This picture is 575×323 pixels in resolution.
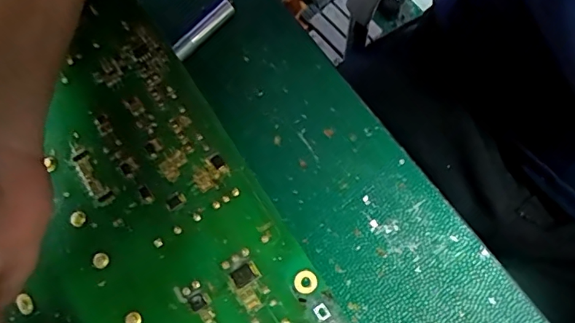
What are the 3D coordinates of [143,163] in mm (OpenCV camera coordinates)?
(-50, 2, 182)

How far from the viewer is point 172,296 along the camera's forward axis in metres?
0.166

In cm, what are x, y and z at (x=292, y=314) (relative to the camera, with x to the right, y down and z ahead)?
(0.2, 5.0, 15.6)

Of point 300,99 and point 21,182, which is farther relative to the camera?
point 300,99

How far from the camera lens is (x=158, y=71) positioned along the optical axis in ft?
0.624

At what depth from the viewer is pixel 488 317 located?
0.178 m

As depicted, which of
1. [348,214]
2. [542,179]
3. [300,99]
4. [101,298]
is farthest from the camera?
[542,179]

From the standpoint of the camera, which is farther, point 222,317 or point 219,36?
point 219,36

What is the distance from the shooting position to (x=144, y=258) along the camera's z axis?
17.2cm

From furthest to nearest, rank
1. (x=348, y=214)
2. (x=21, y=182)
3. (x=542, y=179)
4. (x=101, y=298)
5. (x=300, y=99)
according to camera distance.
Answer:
(x=542, y=179)
(x=300, y=99)
(x=348, y=214)
(x=101, y=298)
(x=21, y=182)

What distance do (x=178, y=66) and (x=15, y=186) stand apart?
7.4 centimetres

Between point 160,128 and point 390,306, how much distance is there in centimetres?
11.1

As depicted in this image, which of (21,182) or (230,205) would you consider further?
(230,205)

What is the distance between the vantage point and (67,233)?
0.585 feet

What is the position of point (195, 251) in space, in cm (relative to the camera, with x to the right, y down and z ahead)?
(-3.1, 3.1, 16.9)

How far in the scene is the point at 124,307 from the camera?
167mm

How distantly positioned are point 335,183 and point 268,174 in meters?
0.030

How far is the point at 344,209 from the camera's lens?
206 millimetres

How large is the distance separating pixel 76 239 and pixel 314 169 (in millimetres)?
96

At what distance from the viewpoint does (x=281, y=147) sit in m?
0.223

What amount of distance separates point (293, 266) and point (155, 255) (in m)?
0.048

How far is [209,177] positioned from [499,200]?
0.931 ft

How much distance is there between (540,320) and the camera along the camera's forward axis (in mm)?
173
